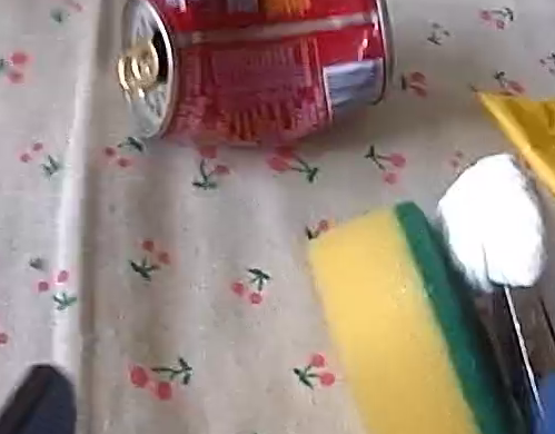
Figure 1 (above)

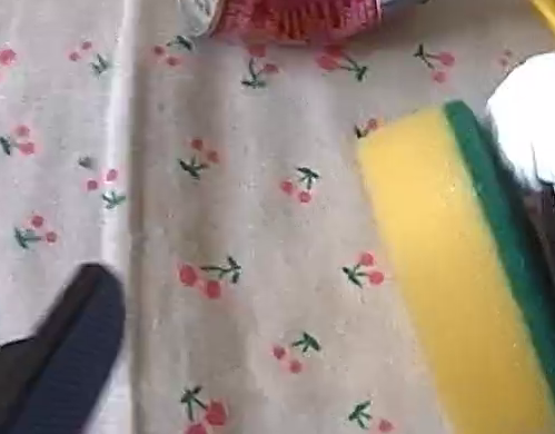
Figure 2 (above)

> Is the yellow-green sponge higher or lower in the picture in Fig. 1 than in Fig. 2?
Lower
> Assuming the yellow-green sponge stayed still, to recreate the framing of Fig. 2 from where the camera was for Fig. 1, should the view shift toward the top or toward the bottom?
Toward the bottom
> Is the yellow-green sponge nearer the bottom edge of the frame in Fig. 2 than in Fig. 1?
No
